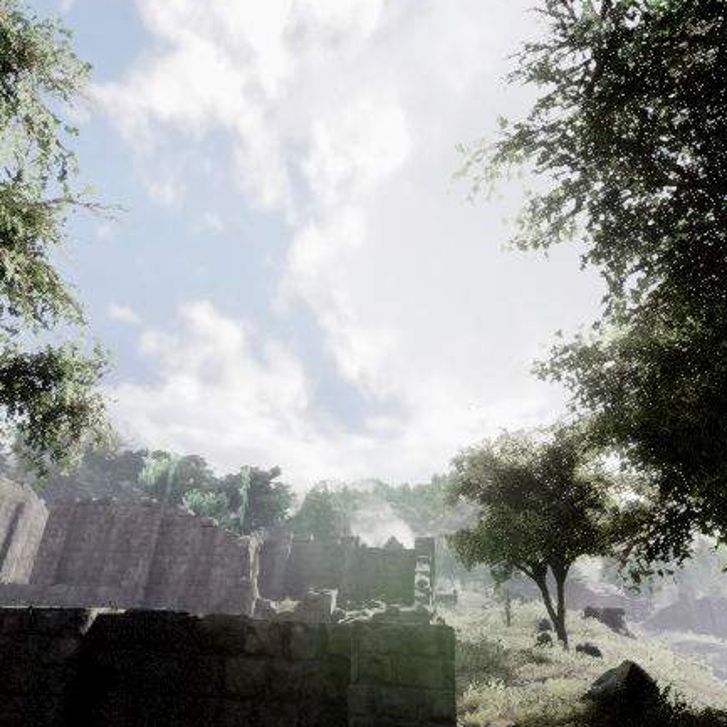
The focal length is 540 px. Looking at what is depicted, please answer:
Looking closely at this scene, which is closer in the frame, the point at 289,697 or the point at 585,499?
the point at 289,697

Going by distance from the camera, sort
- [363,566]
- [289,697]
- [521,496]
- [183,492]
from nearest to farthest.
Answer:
[289,697] < [521,496] < [363,566] < [183,492]

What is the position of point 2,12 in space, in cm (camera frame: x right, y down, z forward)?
(-332, -324, 498)

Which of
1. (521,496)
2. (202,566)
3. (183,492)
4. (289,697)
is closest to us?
(289,697)

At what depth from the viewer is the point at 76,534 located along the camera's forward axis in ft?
95.1

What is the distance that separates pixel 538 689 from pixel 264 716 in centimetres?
1091

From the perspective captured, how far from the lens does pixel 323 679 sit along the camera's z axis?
7.03 metres

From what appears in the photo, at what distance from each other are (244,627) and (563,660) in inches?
595

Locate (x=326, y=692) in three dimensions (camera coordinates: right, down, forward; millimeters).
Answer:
(-462, 4210, 6952)

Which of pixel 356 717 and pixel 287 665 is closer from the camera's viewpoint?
pixel 356 717

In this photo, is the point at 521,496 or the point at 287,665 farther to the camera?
the point at 521,496

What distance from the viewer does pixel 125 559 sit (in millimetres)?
28062

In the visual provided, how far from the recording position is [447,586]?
59.0m

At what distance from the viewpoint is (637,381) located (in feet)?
25.2

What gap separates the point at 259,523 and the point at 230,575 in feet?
147

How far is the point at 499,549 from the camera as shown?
22.9 meters

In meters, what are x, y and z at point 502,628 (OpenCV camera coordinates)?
(7.74, 14.63, 29.71)

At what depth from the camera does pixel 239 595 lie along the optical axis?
2668 centimetres

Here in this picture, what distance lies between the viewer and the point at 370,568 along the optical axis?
3541 centimetres

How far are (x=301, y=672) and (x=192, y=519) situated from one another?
23.4 m

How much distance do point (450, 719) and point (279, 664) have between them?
229 centimetres

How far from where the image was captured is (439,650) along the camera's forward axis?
670 cm

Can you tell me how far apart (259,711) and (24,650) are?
326 cm
